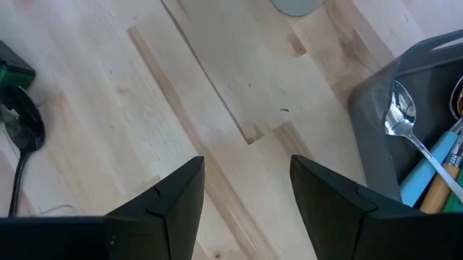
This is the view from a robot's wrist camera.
| forward gap from fingertips along the gripper's pointing direction to the spoon @ (24, 126) (centimetres) | 11.1 |
| TCP lateral offset to the spoon @ (24, 126) (centimetres) | left 20.5 |
